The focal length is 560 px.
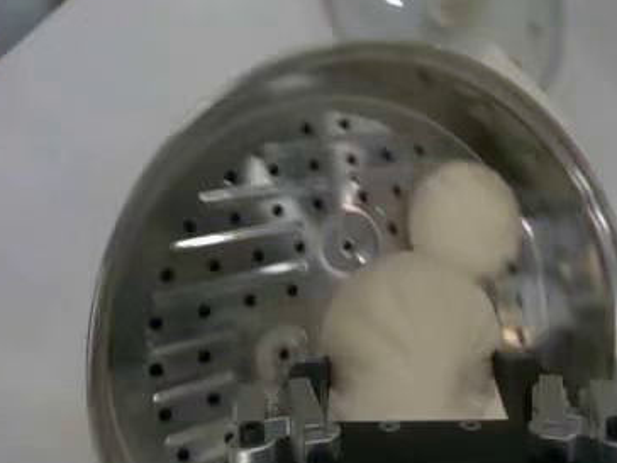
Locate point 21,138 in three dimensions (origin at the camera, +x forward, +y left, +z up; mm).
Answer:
(428, 201, 66)

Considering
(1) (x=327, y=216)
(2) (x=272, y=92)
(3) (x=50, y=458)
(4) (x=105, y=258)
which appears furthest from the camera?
(3) (x=50, y=458)

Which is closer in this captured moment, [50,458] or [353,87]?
[353,87]

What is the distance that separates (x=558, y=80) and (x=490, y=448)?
55.1 cm

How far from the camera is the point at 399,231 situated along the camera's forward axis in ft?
1.13

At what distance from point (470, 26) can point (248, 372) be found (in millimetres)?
430

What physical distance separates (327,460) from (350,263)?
19.1cm

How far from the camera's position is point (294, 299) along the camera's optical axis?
320 millimetres

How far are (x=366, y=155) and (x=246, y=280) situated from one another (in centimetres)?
10.6

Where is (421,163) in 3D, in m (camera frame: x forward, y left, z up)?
(0.357, -0.074, 0.044)

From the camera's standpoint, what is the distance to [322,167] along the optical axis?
336mm

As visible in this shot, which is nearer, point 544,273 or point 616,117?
point 544,273

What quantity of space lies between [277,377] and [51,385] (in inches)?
7.58

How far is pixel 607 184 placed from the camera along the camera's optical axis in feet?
1.97

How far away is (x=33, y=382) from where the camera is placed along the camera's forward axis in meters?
0.41

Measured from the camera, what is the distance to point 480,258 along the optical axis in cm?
31.8

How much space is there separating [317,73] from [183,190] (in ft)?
0.30

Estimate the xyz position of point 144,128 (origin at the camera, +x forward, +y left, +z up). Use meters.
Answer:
(0.454, 0.124, 0.079)

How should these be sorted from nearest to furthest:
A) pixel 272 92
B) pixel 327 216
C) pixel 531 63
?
pixel 272 92, pixel 327 216, pixel 531 63

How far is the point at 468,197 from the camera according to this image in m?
0.32

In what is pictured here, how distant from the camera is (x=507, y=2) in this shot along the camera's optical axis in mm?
578

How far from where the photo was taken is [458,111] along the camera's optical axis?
1.115ft
